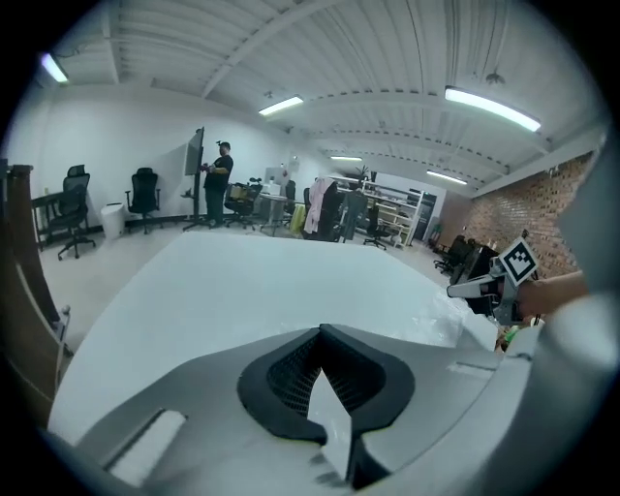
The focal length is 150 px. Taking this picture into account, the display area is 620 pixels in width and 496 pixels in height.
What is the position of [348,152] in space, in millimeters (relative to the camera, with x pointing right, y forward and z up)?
(1227, 4460, 3412)

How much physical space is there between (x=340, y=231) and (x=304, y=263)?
1725 mm

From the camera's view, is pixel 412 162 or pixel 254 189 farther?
pixel 412 162

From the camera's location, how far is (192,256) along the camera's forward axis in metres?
0.28

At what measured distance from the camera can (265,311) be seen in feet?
0.68

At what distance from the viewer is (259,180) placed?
9.670 feet

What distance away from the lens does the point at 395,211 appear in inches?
162.74

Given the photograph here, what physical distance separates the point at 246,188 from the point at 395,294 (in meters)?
3.11

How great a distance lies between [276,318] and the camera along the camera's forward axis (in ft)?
0.66

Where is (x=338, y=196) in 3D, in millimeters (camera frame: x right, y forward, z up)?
(301, 1643, 639)

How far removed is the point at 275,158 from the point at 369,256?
13.780ft

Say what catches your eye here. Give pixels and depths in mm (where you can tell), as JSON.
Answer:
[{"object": "person", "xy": [221, 179], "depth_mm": 2195}, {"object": "bag", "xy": [450, 325]}]

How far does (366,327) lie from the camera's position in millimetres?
220

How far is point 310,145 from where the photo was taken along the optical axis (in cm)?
427.2

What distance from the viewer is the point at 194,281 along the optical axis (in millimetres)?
213

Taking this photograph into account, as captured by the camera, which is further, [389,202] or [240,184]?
[389,202]

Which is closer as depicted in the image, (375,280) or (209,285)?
(209,285)

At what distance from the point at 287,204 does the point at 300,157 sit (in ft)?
5.79
